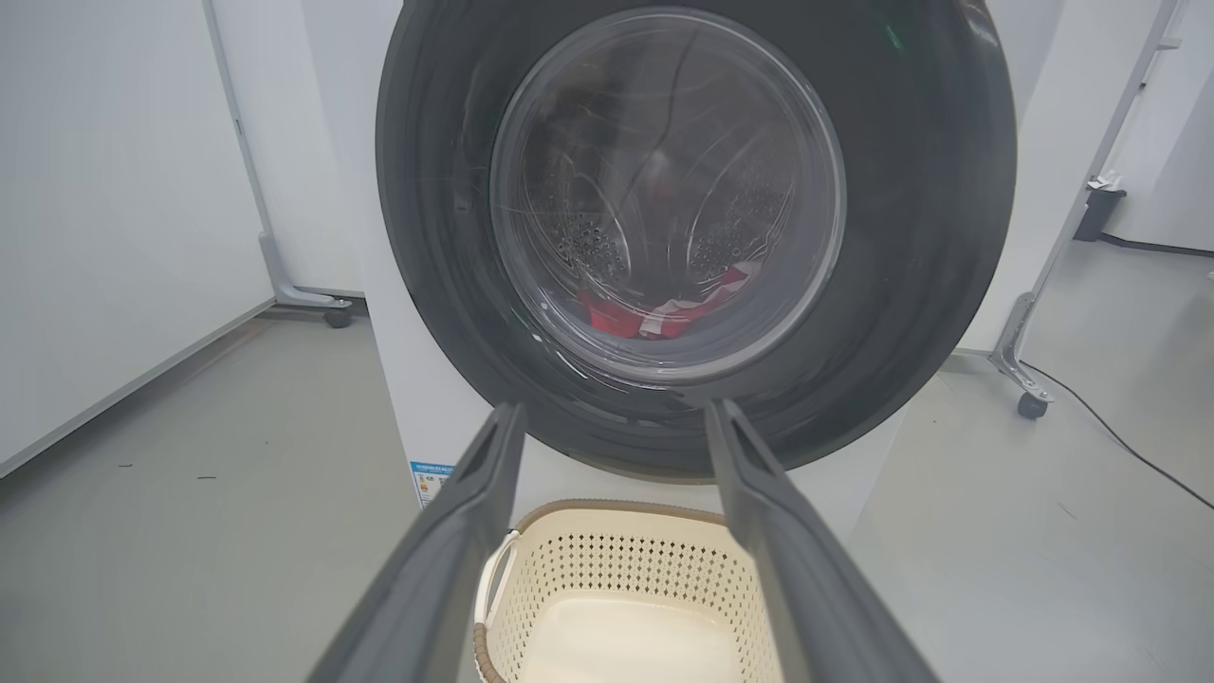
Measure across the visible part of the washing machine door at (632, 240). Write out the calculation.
Physical span: about 43.4 cm
Endpoints: (391, 240), (1002, 240)
Apparent span = 1002 - 391 = 611 px
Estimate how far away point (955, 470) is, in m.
0.75
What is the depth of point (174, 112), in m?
0.77
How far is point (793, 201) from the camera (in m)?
0.38
